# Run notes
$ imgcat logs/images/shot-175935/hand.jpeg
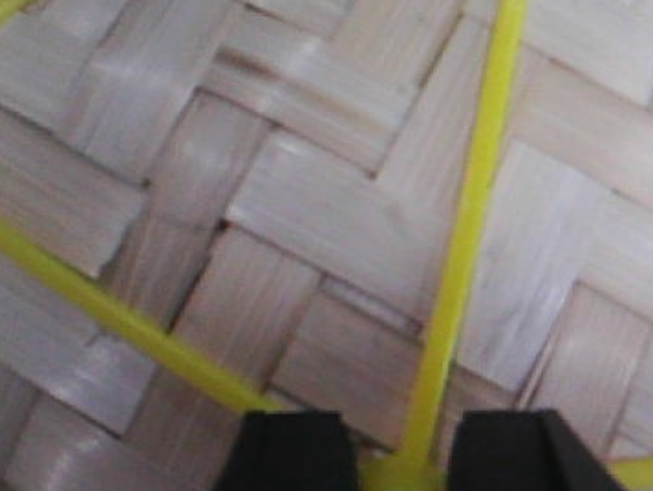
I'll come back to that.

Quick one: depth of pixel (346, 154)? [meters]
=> Estimated at 0.144 metres.
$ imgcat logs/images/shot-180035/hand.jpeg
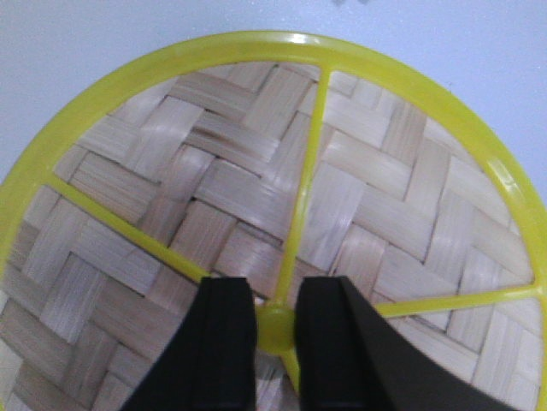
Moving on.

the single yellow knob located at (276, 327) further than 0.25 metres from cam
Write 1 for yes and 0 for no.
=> 0
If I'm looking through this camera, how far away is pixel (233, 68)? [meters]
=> It's roughly 0.169 metres from the lens.
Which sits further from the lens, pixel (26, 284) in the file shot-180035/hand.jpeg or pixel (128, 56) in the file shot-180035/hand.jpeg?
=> Probably pixel (128, 56) in the file shot-180035/hand.jpeg.
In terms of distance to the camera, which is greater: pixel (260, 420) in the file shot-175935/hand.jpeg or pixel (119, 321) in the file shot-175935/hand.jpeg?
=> My answer is pixel (119, 321) in the file shot-175935/hand.jpeg.
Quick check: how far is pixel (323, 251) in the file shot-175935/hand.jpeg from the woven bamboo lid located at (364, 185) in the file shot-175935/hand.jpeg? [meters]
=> Best guess: 0.013 metres.
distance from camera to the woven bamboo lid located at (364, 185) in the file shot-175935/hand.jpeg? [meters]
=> Around 0.142 metres.
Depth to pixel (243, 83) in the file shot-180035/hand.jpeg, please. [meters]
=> The depth is 0.165 metres.
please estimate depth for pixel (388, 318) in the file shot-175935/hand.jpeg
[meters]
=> Depth: 0.137 metres.
